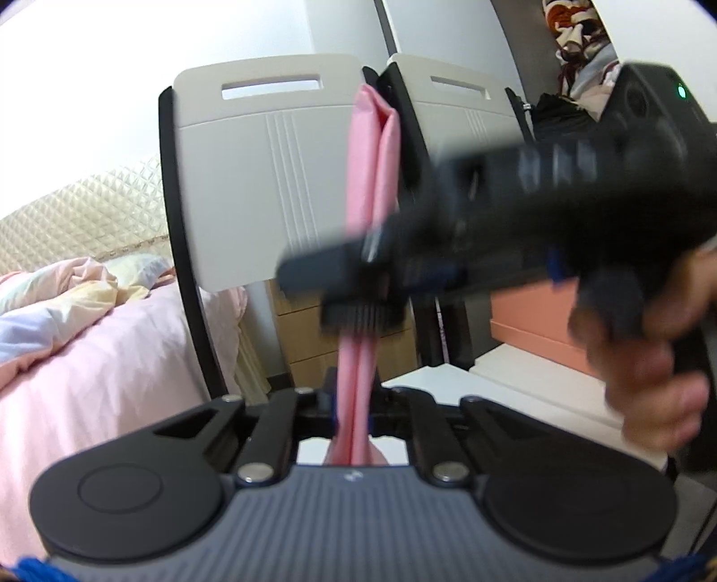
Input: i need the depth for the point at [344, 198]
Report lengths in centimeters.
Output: around 42.9 cm
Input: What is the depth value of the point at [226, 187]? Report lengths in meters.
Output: around 0.379 m
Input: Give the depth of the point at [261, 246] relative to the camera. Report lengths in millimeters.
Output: around 396 mm
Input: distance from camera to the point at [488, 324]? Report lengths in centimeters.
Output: around 52.7 cm
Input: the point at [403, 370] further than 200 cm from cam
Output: no
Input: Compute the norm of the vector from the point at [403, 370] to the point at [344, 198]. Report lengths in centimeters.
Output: around 71.6 cm
